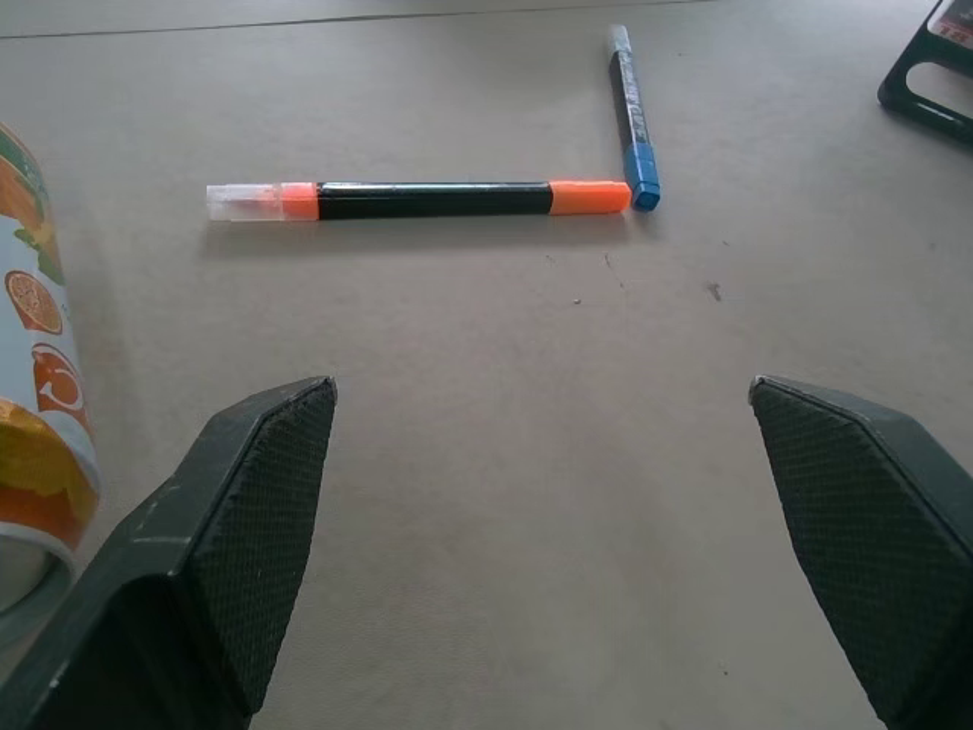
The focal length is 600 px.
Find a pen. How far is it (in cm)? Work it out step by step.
Pixel: (275, 201)
Edge pixels: (207, 202), (628, 199)
Size in pixels = sqrt((628 - 207)**2 + (202 - 199)**2) = 421 px
Actual size ~ 13.7 cm
Depth = focal length * actual size / size in pixels = 600 * 13.7 / 421 = 19.5 cm
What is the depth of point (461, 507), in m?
0.14
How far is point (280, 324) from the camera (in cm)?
15.6
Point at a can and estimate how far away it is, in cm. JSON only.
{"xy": [49, 467], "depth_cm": 10.2}
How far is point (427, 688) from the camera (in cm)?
11.2
